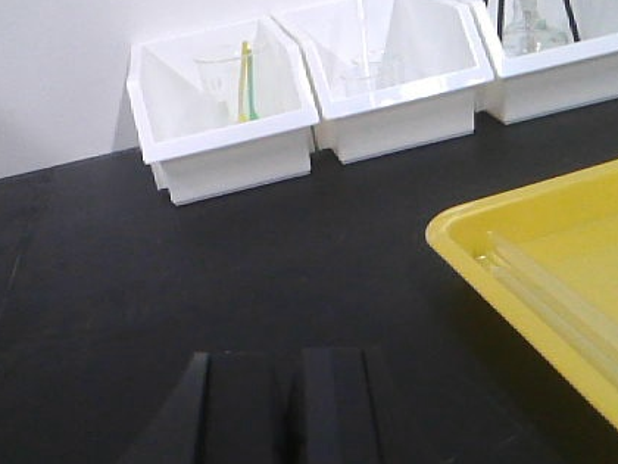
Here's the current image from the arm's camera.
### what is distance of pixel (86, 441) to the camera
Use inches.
The distance between the lens and pixel (86, 441) is 15.5 in.

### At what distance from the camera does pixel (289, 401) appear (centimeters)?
Seen from the camera, pixel (289, 401) lies at a depth of 10.2 cm.

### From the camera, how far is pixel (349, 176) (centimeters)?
Seen from the camera, pixel (349, 176) lies at a depth of 65.3 cm.

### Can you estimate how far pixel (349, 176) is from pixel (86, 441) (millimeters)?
The estimated distance from pixel (349, 176) to pixel (86, 441) is 346 mm.

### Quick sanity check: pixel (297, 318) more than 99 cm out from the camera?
No.

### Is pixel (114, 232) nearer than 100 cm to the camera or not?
Yes.

